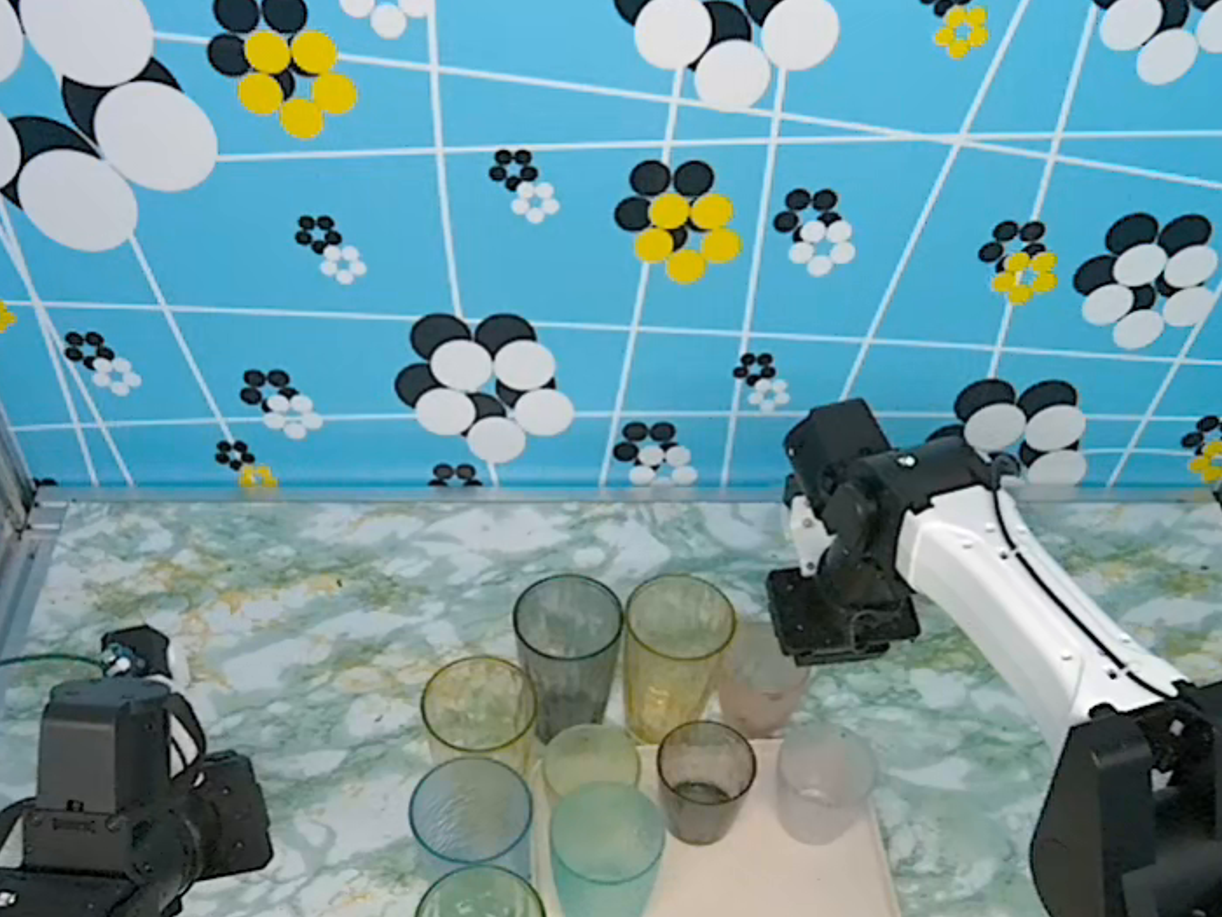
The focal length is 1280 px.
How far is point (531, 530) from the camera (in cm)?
120.9
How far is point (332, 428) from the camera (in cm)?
122.9
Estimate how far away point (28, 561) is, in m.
1.21
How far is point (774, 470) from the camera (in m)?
1.27
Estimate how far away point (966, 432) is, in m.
1.22
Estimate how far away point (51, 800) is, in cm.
59.6
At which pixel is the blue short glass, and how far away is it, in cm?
(465, 809), 92.9 cm
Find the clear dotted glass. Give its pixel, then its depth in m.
(821, 778), 1.009 m
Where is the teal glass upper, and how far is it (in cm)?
(611, 846), 93.9 cm
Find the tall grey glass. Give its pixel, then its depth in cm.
(566, 655), 95.7 cm
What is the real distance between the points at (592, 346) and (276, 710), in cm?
42.3
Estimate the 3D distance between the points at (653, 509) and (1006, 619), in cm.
56.9
